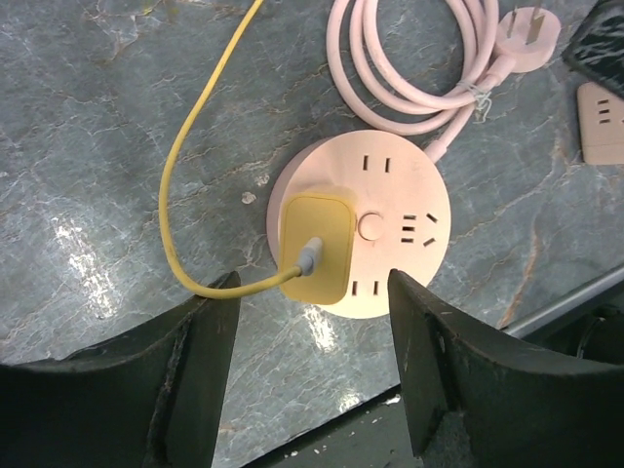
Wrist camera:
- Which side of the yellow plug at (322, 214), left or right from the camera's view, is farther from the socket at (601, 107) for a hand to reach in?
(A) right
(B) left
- B
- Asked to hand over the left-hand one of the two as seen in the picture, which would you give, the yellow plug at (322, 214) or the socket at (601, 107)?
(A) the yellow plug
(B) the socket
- A
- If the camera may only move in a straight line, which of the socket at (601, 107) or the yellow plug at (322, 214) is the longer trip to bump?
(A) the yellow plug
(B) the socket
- B
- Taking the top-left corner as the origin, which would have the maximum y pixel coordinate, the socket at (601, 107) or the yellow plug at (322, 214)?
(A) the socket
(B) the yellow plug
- B
